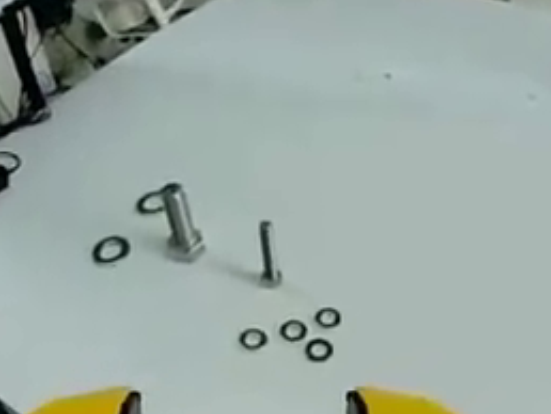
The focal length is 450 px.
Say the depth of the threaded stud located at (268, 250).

About 33.2 centimeters

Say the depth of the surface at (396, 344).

About 30.1 centimeters

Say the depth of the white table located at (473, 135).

About 48.9 centimeters

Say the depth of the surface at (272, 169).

About 46.6 centimeters

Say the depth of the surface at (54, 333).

About 32.1 centimeters

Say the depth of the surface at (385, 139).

About 49.2 centimeters

